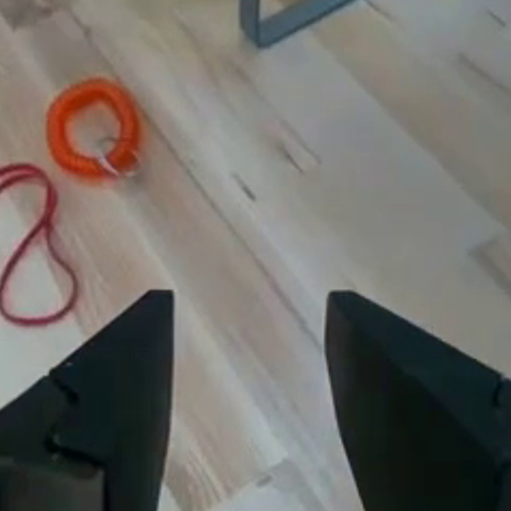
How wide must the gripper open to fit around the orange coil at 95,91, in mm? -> Best guess: 45 mm.
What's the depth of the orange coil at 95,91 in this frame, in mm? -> Around 348 mm.
